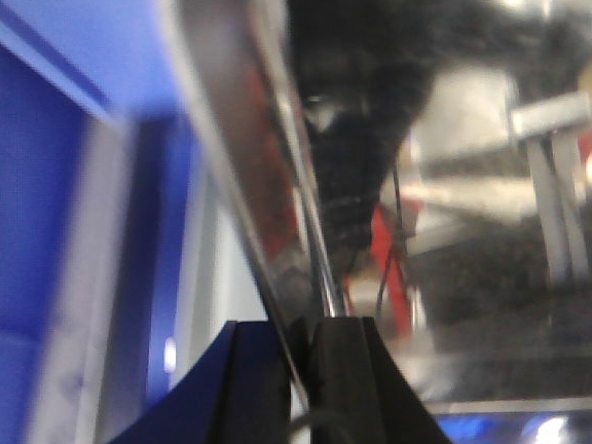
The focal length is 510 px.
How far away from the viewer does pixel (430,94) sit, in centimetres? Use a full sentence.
The z-distance from the camera to pixel (430,94) is 30.8 centimetres.

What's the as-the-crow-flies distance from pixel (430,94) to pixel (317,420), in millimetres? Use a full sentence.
Between pixel (430,94) and pixel (317,420), the distance is 267 millimetres.

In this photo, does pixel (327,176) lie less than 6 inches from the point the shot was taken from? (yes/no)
no

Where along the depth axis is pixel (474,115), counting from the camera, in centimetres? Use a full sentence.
Pixel (474,115) has a depth from the camera of 34.1 centimetres.

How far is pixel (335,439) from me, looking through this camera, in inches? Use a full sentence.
Looking through the camera, pixel (335,439) is about 2.8 inches away.

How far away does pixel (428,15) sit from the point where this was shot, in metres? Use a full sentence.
In camera coordinates, pixel (428,15) has a depth of 0.279 metres.

